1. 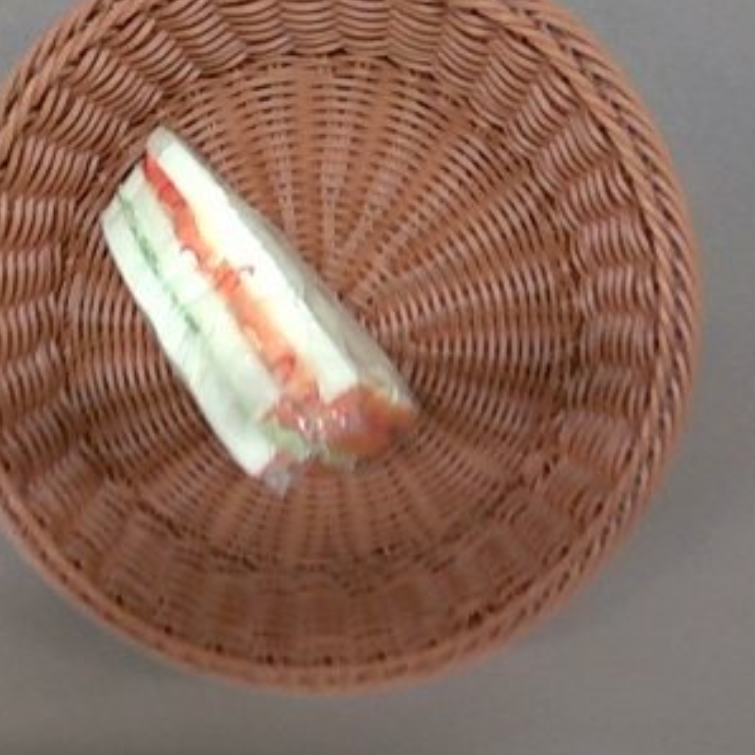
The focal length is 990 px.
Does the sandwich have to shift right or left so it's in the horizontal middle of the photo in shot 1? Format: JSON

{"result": "right"}

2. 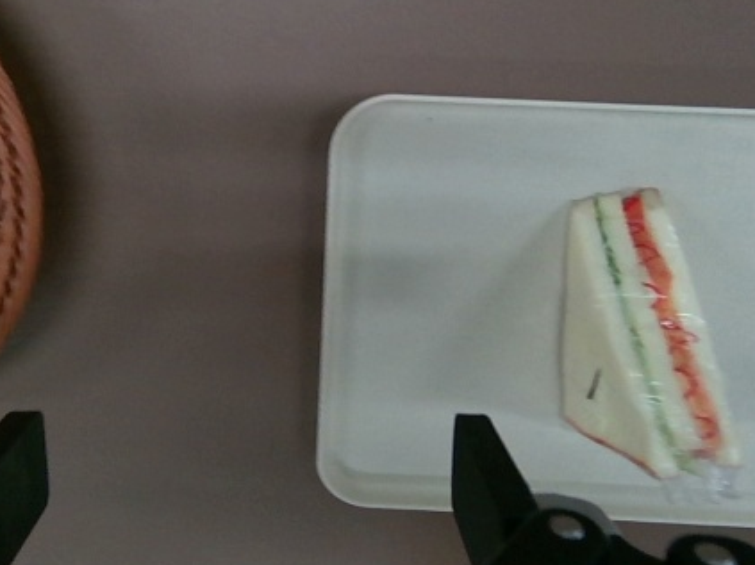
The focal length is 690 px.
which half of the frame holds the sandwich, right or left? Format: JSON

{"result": "right"}

